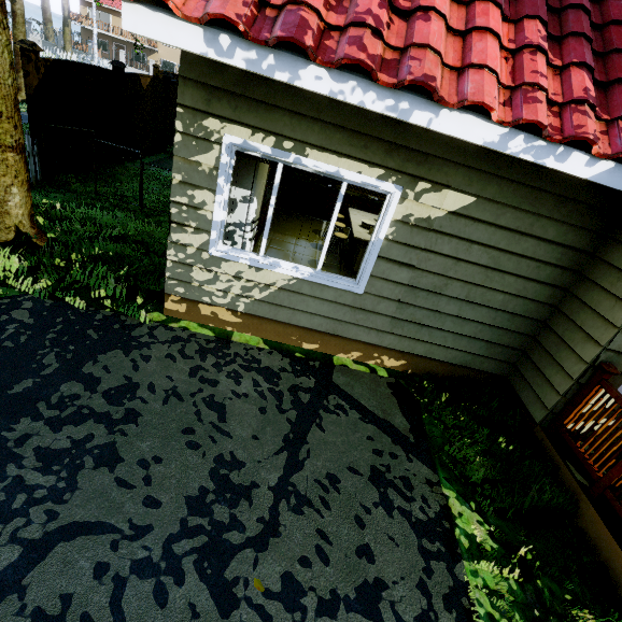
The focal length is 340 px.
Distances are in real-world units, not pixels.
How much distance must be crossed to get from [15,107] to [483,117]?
554 cm

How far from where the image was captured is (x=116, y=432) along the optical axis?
10.5 feet

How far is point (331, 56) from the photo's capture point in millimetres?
2798

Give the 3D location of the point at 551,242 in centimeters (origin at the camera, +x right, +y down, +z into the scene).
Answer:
(286, -82, 400)

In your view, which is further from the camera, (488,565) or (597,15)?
(597,15)

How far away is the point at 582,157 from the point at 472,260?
1437mm

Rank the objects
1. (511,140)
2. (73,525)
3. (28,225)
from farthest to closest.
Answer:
1. (28,225)
2. (511,140)
3. (73,525)

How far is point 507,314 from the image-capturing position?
4.53 m

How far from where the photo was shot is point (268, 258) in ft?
14.1

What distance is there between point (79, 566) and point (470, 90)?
4.65 metres

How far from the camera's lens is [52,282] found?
4.75 meters

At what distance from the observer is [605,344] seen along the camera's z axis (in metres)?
3.66

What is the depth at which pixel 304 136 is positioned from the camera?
354cm

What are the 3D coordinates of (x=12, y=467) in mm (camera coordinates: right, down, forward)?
(-2310, 1207, 2763)

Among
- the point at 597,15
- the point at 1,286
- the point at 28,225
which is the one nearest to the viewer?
the point at 597,15

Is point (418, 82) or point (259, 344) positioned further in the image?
point (259, 344)

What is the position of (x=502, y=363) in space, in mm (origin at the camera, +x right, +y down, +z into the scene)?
(2768, 747, 4946)

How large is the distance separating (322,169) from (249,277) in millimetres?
1597

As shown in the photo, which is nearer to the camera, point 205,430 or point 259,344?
point 205,430

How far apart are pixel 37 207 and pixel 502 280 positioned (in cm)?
782

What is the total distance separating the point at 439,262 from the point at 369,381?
5.95 ft

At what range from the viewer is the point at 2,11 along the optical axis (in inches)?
155

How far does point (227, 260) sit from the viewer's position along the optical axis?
14.2 feet
